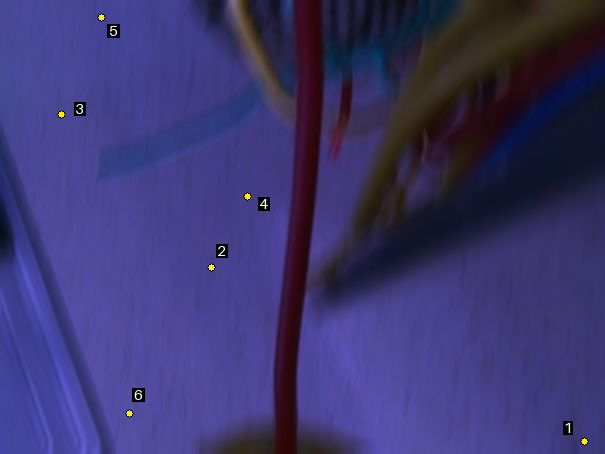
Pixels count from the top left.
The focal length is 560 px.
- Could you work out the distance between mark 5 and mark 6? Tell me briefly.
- About 21.6 cm, straight-line.
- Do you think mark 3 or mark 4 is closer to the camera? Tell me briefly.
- Mark 4 is closer to the camera.
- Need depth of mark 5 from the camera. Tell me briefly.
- Approximately 29.9 cm.
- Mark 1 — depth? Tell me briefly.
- That's 19.6 cm.
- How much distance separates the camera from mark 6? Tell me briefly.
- It's 29.4 cm away.
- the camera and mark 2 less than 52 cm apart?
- yes
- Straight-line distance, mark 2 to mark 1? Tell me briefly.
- I get 17.0 cm.
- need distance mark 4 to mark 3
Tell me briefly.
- Roughly 13.6 cm in a straight line.
